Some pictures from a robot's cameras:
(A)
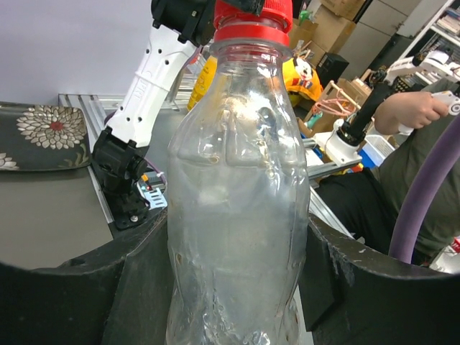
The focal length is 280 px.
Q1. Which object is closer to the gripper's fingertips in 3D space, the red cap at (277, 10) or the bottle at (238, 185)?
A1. bottle

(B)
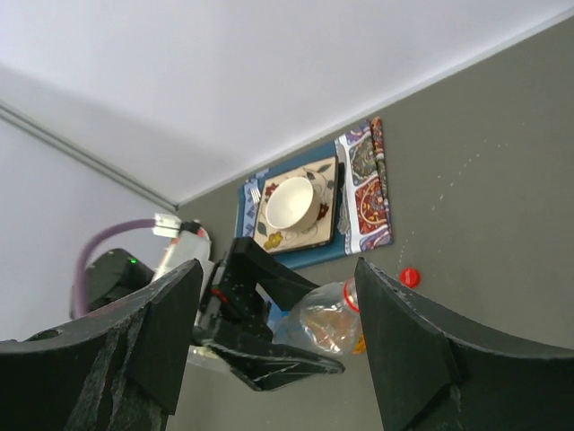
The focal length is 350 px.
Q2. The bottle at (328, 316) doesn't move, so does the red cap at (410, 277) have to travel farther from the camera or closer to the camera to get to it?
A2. closer

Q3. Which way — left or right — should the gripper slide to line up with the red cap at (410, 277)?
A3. right

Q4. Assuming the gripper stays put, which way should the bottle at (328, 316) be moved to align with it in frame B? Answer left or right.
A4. left

